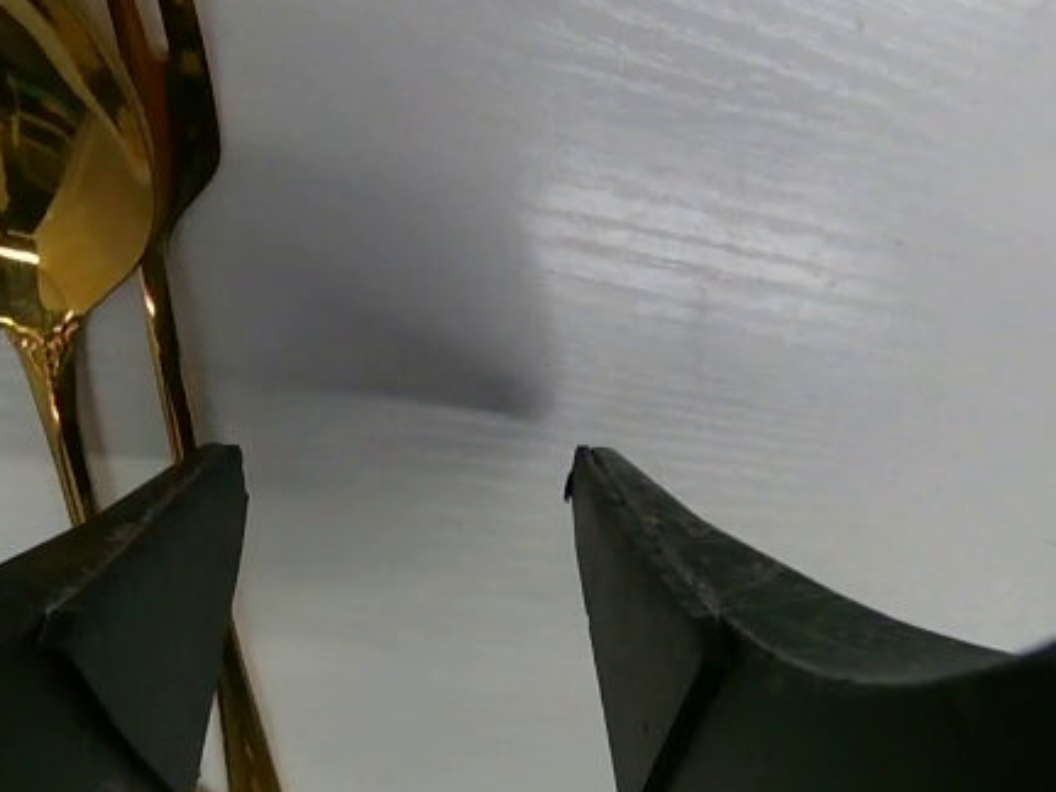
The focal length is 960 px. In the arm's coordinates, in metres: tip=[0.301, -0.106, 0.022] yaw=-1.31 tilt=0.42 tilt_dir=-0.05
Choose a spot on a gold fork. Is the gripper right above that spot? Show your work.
Gold fork: at (174, 79)
Going straight down, the gripper lands at: (402, 442)
Gap right in the image: about -0.028 m
Gap up in the image: about 0.059 m
Image right, in the arm's axes = (cos(yaw), sin(yaw)) = (cos(-1.31), sin(-1.31)) = (0.258, -0.966)
Image up, in the arm's axes = (-sin(yaw), cos(yaw)) = (0.966, 0.258)
Move = gap right * image right + gap up * image up = -0.028 * (0.258, -0.966) + 0.059 * (0.966, 0.258) = (0.050, 0.042) m
Goal = tip + move = (0.301, -0.106) + (0.050, 0.042) = (0.351, -0.064) m
Distance to move = sqrt(0.050^2 + 0.042^2) = 0.065 m
Lined up (within 0.02 m)? 0.065 >= 0.02, so no
